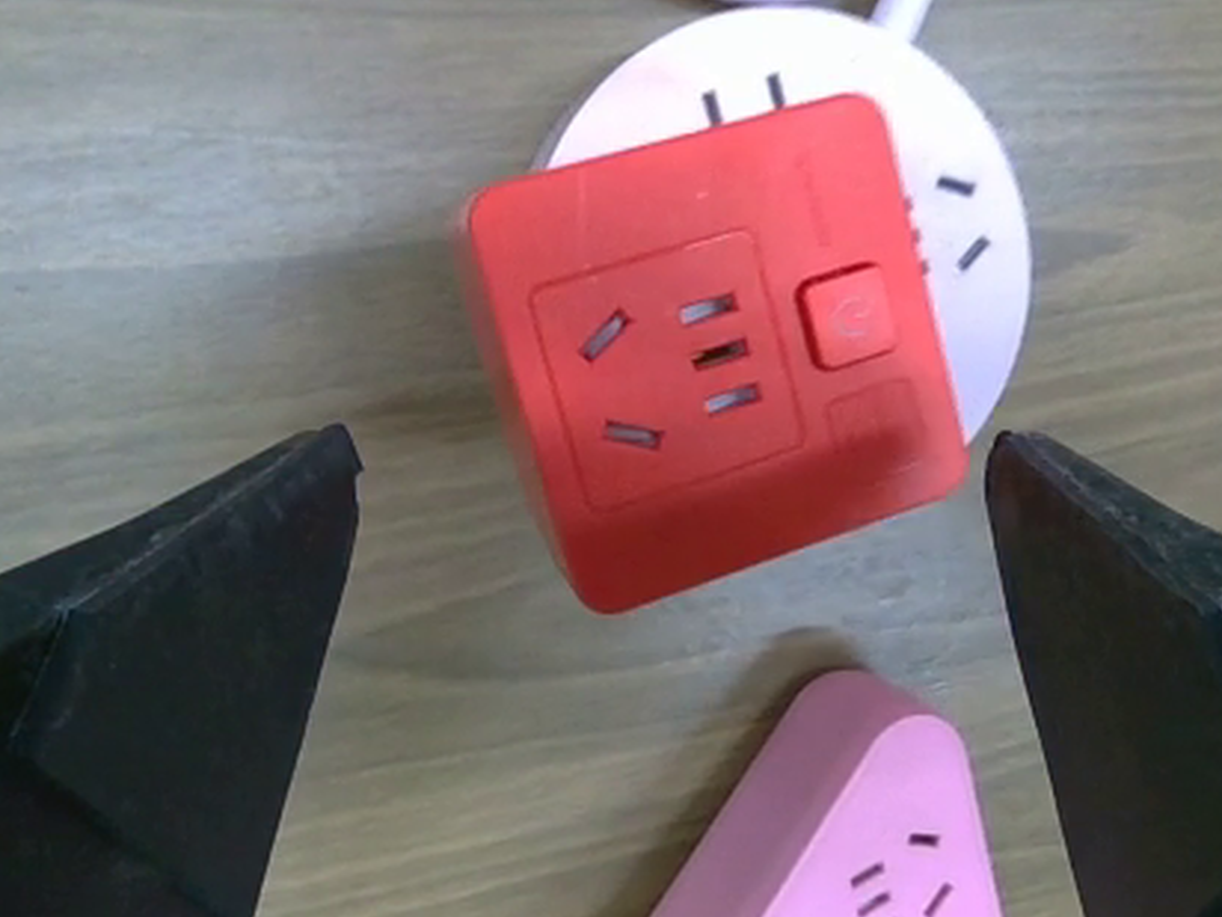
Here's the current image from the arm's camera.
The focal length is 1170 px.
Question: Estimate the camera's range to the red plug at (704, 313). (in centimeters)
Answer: 15.6 cm.

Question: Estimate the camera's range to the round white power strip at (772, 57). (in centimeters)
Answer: 21.5 cm.

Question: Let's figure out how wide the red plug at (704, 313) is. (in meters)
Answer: Looks like 0.060 m.

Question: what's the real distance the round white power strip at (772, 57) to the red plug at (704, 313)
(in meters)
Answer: Roughly 0.077 m in a straight line.

